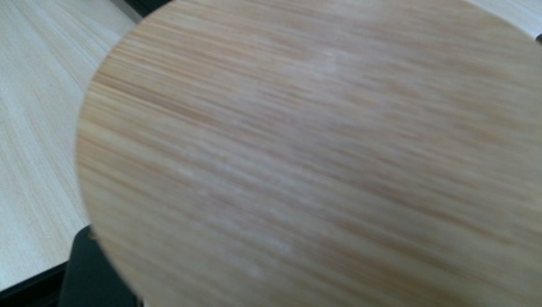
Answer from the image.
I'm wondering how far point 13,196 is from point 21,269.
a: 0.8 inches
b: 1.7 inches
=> b
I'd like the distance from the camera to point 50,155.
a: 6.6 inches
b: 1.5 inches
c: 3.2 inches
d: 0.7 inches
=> a
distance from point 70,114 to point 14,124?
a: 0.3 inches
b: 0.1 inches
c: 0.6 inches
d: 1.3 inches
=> d
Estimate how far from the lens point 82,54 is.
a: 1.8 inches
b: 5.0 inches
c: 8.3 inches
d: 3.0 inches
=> c
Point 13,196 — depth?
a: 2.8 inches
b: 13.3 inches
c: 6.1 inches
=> c
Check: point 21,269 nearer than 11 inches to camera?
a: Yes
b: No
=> a
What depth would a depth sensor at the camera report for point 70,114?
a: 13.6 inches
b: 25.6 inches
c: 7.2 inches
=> c
